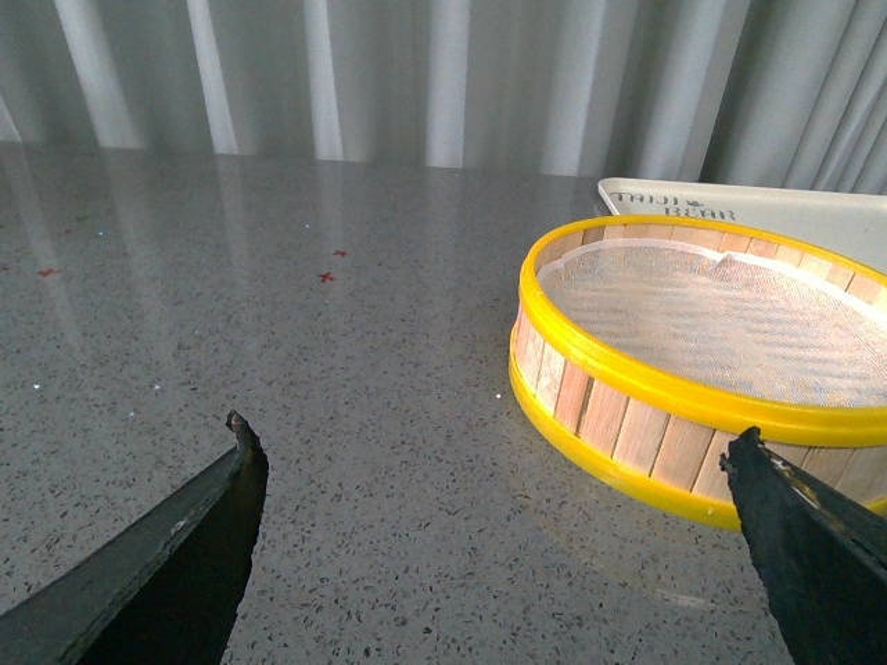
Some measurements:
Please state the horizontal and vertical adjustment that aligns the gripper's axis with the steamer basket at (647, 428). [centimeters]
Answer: right 7.9 centimeters / down 8.1 centimeters
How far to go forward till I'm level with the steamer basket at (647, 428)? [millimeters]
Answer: around 109 millimeters
